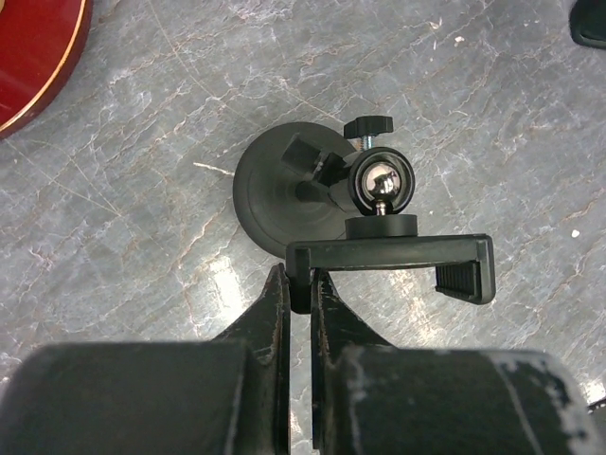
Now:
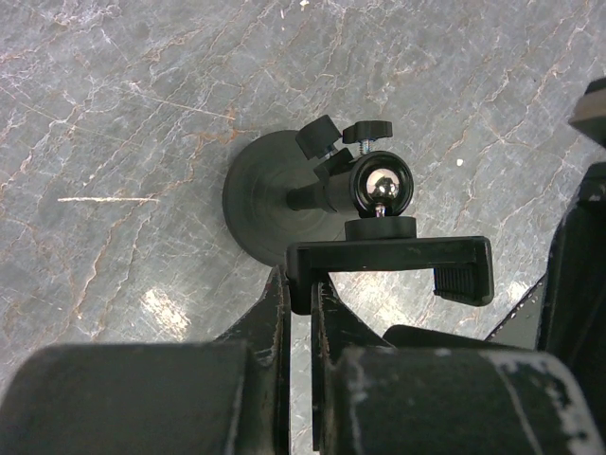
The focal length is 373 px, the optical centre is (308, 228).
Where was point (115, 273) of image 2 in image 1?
[218, 239]
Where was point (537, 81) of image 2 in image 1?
out of view
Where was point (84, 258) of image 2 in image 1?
[198, 218]
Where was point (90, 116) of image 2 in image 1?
[240, 99]
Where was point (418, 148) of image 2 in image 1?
[533, 207]
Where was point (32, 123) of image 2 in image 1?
[194, 94]
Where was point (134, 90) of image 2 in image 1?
[282, 86]
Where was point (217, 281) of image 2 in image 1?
hidden
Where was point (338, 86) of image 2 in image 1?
[469, 126]
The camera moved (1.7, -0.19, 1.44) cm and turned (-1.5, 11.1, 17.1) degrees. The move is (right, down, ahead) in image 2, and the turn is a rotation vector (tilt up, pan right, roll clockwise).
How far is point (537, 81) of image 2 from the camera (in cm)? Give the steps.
In image 1: out of view, so can't triangulate
Depth by eye: about 38.5 cm
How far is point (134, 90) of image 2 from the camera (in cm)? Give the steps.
In image 1: (282, 86)
Lens distortion: small
Corrected for the turn = (282, 86) rotated by (1.5, -11.1, -17.1) degrees = (163, 94)
Parallax in x = 163 - 134 = 29 px
Pixels from centre = 163 - 308 = -145 px
Depth = (focal length * move right - pixels from centre * move ahead) / parallax = (373 * 1.7 - (-145) * 1.44) / 29 = (634.1 - (-208.8)) / 29 = 842.9 / 29 = 29.1 cm
